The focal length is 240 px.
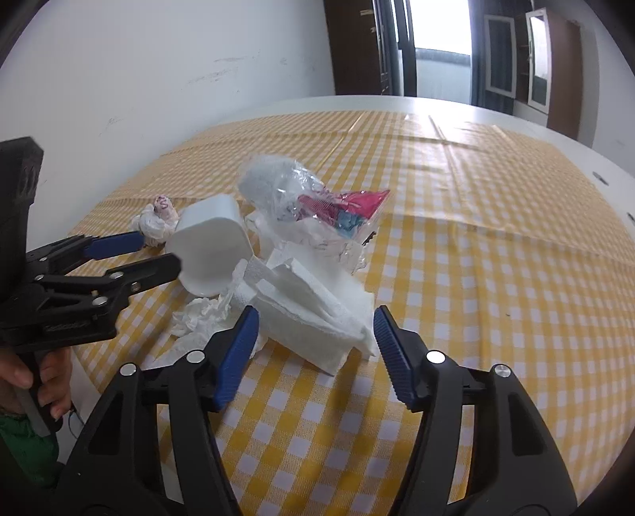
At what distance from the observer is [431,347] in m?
0.13

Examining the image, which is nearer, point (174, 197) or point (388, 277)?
point (388, 277)

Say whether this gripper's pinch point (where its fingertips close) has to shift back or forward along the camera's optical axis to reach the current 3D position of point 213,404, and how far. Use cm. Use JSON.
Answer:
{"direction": "back", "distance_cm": 7.0}

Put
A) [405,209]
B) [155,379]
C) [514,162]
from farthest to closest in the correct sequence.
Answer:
1. [514,162]
2. [405,209]
3. [155,379]

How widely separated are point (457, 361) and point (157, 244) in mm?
302

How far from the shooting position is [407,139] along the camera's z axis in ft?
1.29

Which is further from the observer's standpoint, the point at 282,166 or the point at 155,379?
the point at 282,166

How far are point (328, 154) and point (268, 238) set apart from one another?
0.26 metres

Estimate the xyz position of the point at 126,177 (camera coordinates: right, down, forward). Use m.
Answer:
(-0.589, -0.232, 0.562)

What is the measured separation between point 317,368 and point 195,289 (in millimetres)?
108

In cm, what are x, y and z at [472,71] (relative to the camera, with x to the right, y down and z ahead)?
(192.9, -221.2, 187.1)

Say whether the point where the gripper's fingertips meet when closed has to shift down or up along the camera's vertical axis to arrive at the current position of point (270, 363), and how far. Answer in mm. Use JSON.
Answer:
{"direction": "down", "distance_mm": 33}

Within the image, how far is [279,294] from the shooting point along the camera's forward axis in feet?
0.39

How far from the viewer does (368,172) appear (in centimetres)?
30.4

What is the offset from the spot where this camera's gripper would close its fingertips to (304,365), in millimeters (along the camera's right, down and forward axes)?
(-8, 32, 7)

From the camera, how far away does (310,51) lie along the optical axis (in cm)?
138.1

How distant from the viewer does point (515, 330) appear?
122 millimetres

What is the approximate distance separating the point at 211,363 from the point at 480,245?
22.1 centimetres

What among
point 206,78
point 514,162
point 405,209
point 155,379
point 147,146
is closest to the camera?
point 155,379

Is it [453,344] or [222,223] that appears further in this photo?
[222,223]

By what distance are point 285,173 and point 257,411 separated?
157 millimetres

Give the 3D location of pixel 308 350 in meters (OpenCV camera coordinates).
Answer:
(-0.003, 0.053, 0.124)

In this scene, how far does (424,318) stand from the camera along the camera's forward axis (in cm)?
14.7

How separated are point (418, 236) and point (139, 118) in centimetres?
84.4

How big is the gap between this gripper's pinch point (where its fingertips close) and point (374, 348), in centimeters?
3.8

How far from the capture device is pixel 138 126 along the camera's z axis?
1.790 feet

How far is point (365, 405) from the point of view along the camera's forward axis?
11.3 centimetres
